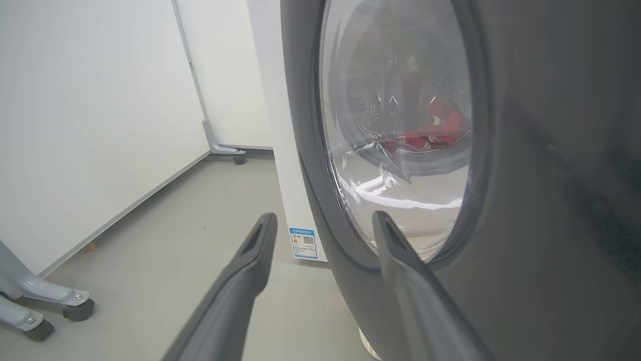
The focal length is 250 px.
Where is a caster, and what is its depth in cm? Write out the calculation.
Position in the image: (74, 312)
Endpoints: (64, 316), (93, 307)
Apparent span = sqrt((93 - 64)**2 + (316 - 307)**2) = 30 px
True span ~ 6.3 cm
Distance = focal length * true span / apparent span = 250 * 6.3 / 30 = 52.5 cm
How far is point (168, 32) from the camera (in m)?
0.851
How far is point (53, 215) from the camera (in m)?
0.609
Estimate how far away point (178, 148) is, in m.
0.992
